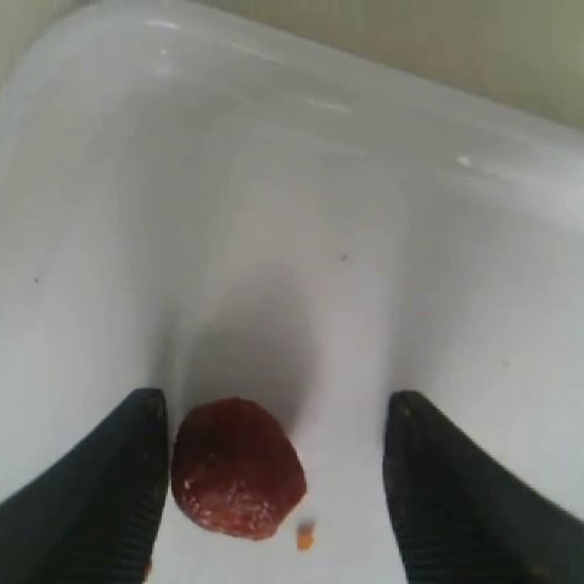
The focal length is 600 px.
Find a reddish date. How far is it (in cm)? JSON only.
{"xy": [237, 473], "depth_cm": 11.0}
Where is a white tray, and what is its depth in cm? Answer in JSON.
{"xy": [217, 206], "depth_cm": 13.4}
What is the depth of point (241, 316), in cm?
13.2
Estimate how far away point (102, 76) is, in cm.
13.4
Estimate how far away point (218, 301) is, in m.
0.132
